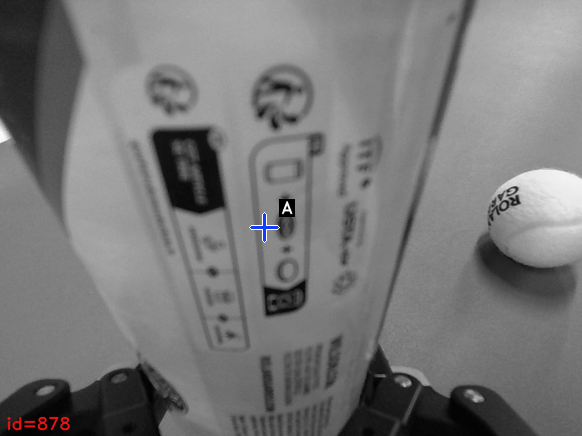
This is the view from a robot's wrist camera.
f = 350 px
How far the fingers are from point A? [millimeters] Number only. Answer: 126
